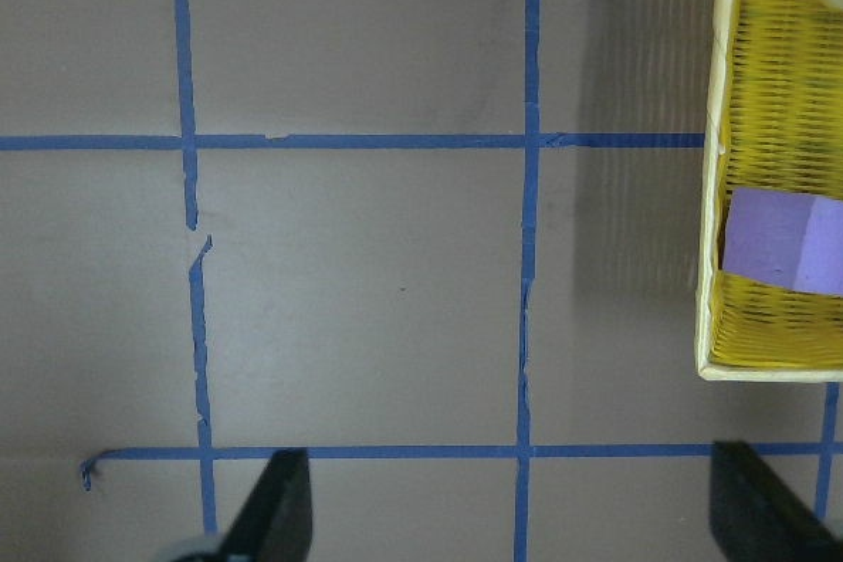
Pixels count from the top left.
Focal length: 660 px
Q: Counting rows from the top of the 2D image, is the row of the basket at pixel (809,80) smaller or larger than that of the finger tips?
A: Smaller.
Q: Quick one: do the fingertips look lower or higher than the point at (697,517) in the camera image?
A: Higher.
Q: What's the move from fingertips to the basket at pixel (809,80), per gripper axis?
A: 9.1 inches to the right / 5.0 inches up / 12.3 inches forward.
